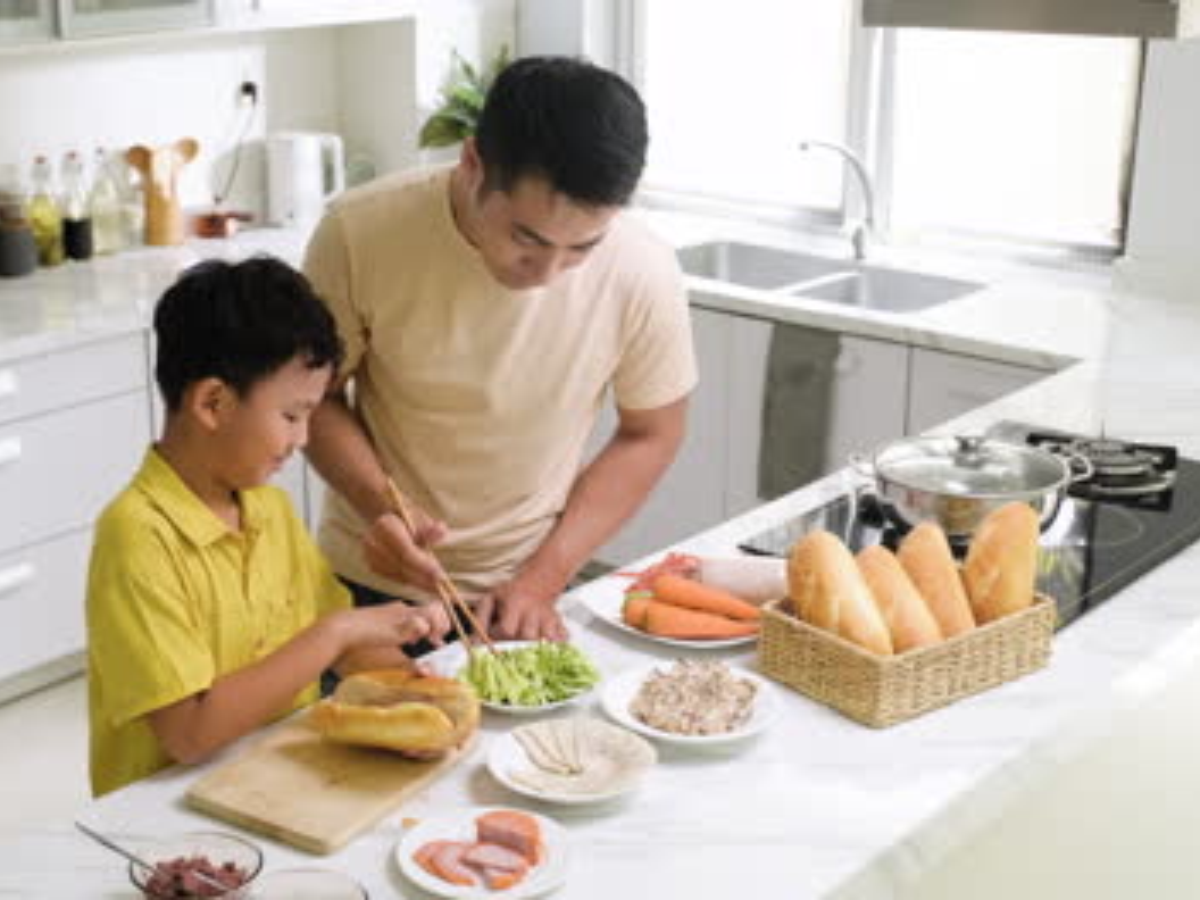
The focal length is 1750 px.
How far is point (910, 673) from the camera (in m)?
1.861
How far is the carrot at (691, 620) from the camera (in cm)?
200.8
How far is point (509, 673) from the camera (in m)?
1.959
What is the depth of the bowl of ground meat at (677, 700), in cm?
181.4
